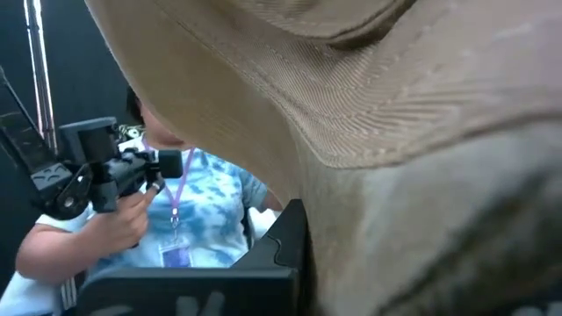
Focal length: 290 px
What is the depth value of the person at column 176, row 211? Use mm. Answer in JSON. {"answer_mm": 678}
How far away from the viewer does the spot at column 35, row 267 sit? Use mm. Answer in JSON. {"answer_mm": 592}
what's the real distance the person at column 176, row 211 to the spot at column 52, row 23
Use mm. Answer in JSON. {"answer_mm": 1445}
What distance is there between the spot at column 35, row 267 and the spot at column 169, row 209? Use mm. Answer in JSON. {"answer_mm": 286}
What's the distance to the spot at column 52, row 23 from the camera position? Use mm. Answer in JSON. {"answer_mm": 1435}
Estimate how far the spot at column 52, row 181 lies from the spot at column 180, row 250 in the physical scene. Use mm. Answer in JSON. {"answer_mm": 330}
Compute the norm of the vector from the spot at column 246, row 248 to the spot at column 3, row 41. Use mm. Answer in JSON. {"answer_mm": 1609}
From the camera's point of view, which is nearer: the spot at column 52, row 181 or the spot at column 169, row 209? Answer in JSON. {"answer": "spot at column 52, row 181"}
